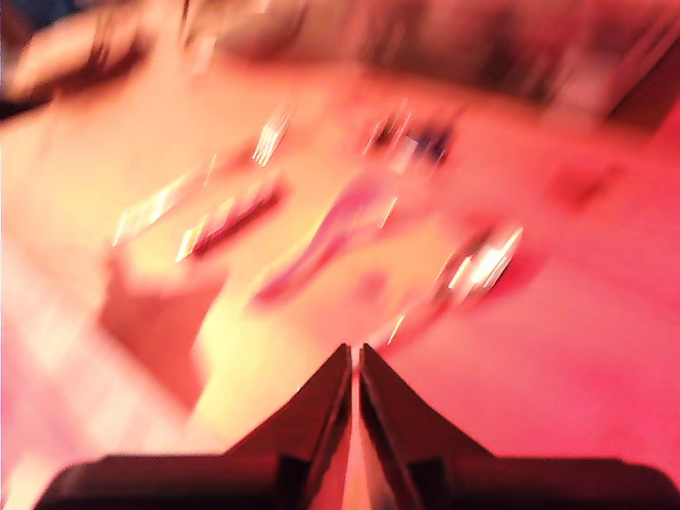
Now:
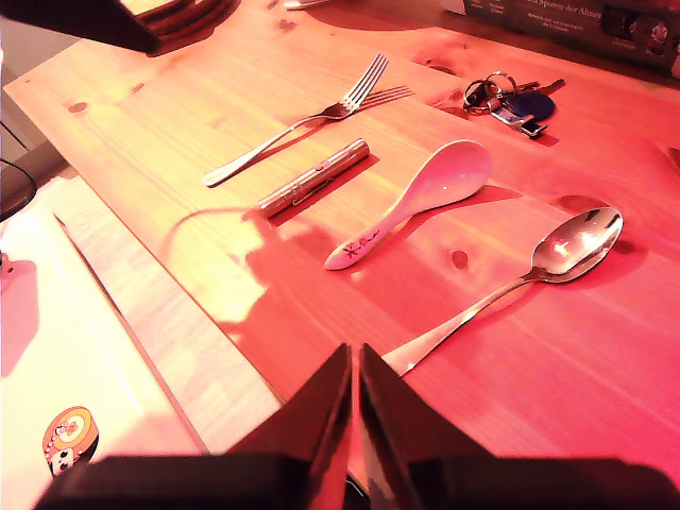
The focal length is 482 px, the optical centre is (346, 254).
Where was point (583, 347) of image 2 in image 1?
[492, 355]
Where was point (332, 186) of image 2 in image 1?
[251, 224]
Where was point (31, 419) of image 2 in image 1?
out of view
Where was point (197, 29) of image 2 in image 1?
[109, 83]
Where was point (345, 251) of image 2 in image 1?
[268, 282]
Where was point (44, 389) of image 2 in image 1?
out of view
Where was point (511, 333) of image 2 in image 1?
[427, 349]
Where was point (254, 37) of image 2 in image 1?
[168, 87]
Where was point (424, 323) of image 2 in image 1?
hidden
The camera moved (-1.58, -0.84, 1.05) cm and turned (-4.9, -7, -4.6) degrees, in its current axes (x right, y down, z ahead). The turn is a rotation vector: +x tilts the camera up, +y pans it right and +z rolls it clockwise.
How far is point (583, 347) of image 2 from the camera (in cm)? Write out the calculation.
Same point in image 1: (492, 355)
Lens distortion: small
Without the rotation = (492, 355) rotated by (4.9, 7, 4.6) degrees = (549, 330)
Disparity in x = 549 - 583 = -34 px
Pixels from centre = 549 - 346 = 203 px
Depth = (focal length * move right - pixels from centre * move ahead) / disparity = (482 * (-1.58) - 203 * 1.05) / (-34) = (-761.56 - 213.15) / (-34) = -974.71 / (-34) = 28.7 cm
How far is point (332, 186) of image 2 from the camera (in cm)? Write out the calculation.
Same point in image 1: (251, 224)
Lens distortion: small
Without the rotation = (251, 224) rotated by (4.9, 7, 4.6) degrees = (315, 178)
Disparity in x = 315 - 332 = -17 px
Pixels from centre = 315 - 346 = -31 px
Depth = (focal length * move right - pixels from centre * move ahead) / disparity = (482 * (-1.58) - (-31) * 1.05) / (-17) = (-761.56 - (-32.55)) / (-17) = -729.01 / (-17) = 42.9 cm
